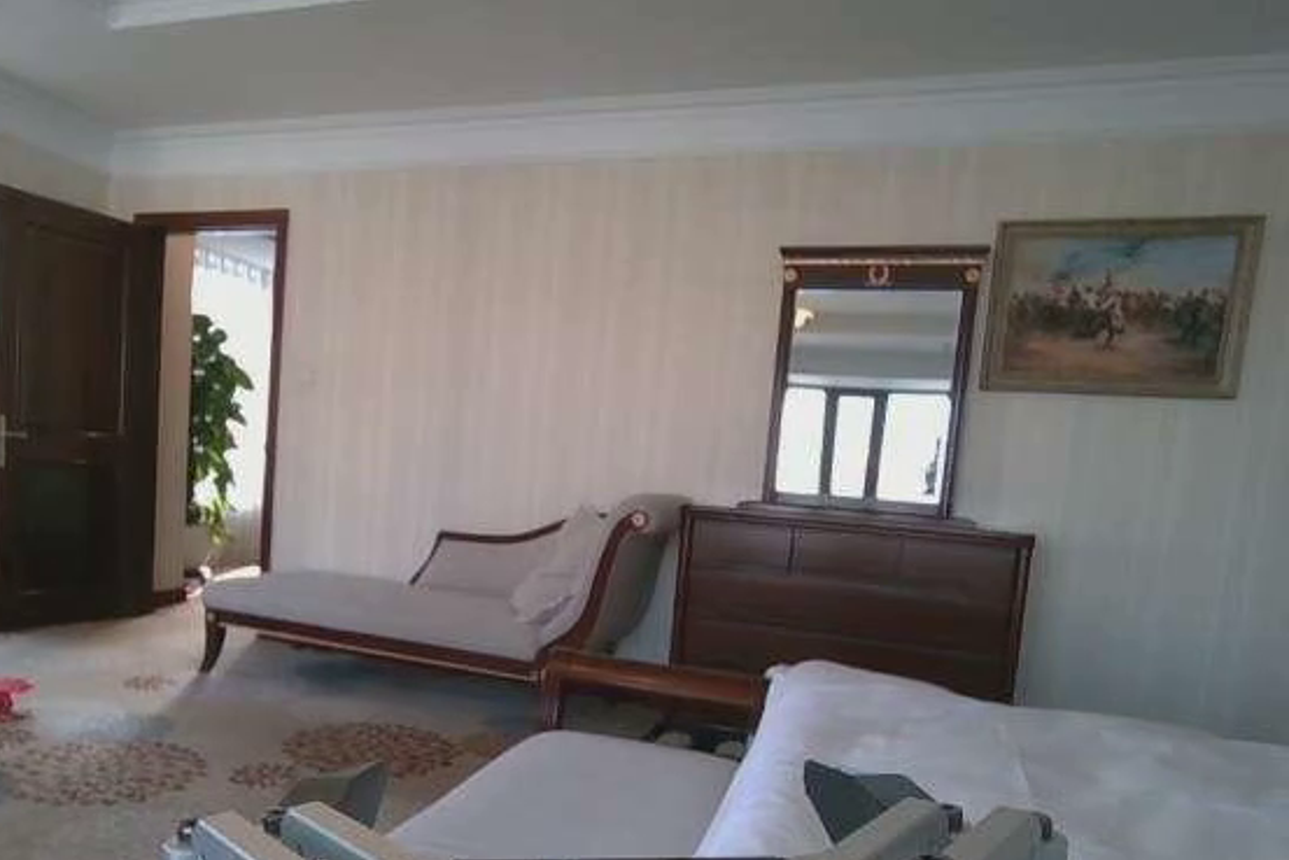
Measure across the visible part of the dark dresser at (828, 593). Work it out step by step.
Physical size ~ 113.2 cm
Opposite edges: (678, 576), (1021, 616)
Apparent size = sqrt((1021 - 678)**2 + (616 - 576)**2) = 345 px
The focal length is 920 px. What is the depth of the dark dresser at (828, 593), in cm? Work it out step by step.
Depth = focal length * physical size / apparent size = 920 * 113.2 / 345 = 301.9 cm
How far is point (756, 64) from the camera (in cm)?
328.2
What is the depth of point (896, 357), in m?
3.454
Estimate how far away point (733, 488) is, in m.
3.723
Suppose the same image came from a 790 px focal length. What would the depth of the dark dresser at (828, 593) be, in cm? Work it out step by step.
Depth = focal length * physical size / apparent size = 790 * 113.2 / 345 = 259.2 cm
